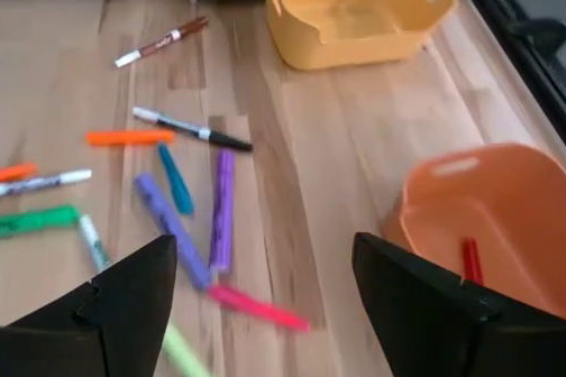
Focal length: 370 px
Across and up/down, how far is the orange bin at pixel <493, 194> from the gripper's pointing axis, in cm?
23.5 to the right, 7.4 down
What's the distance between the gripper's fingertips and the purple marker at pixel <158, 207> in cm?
23.2
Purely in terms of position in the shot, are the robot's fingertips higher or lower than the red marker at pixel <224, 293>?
higher
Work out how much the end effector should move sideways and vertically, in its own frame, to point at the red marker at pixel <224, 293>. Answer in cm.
2.0 to the left, 13.2 down
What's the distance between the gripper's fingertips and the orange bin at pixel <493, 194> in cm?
33.3
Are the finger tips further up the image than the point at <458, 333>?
yes
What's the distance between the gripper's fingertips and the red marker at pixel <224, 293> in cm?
20.3
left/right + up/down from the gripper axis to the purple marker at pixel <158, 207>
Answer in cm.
8.0 to the left, 7.8 down
